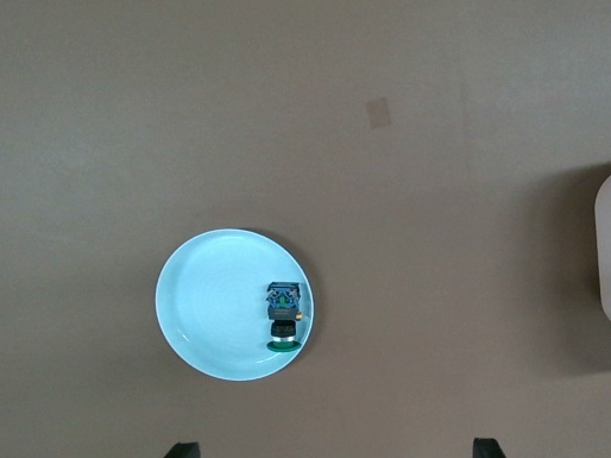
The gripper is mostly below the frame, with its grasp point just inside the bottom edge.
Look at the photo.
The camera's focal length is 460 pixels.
Prompt: How far into the scene is the blue plate @ <205, 305>, counting from the camera?
Response: About 55.5 cm.

Prompt: how far sideways is the blue plate @ <205, 305> from the tool tip
Response: Roughly 18.8 cm to the left for the blue plate @ <205, 305>.

